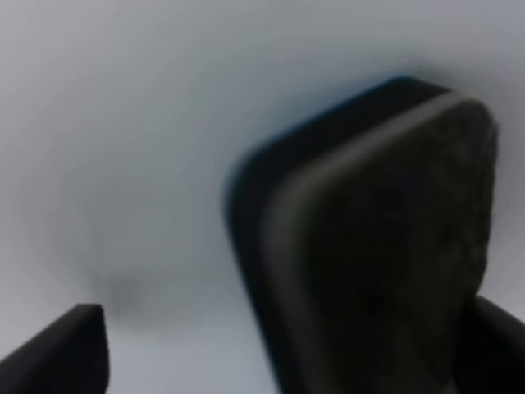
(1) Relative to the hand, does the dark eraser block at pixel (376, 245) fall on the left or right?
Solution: Hmm, right.
